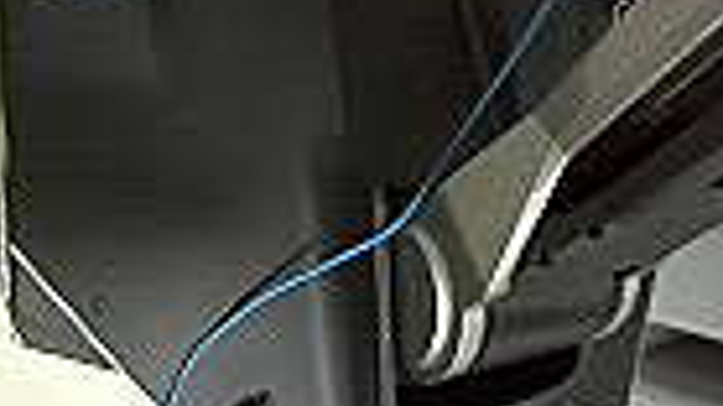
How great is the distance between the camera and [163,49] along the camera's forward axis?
313mm

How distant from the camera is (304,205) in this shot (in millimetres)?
334

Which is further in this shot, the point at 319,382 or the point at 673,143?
the point at 319,382

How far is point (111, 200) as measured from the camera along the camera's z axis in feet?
0.934

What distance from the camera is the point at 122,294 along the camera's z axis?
27.8 cm

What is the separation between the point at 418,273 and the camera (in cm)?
29.8

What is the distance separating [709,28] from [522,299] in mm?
180

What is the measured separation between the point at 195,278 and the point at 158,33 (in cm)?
16.5

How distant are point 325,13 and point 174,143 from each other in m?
0.157

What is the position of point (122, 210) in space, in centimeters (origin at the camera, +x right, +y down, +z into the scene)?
(-14.8, 0.5, 28.6)

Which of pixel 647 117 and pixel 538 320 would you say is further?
pixel 538 320

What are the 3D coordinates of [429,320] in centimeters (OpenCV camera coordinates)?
(4.2, 7.3, 29.2)

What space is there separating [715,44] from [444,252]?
16.5cm

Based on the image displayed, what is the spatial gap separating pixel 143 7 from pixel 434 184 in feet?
0.763

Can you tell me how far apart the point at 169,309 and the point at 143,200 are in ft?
0.232

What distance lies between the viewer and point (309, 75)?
35.4cm

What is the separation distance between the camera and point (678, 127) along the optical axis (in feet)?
0.687

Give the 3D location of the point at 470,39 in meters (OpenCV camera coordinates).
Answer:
(0.114, -0.171, 0.501)

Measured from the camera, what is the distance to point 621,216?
0.708 feet

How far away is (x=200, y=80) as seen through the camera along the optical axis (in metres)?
0.320
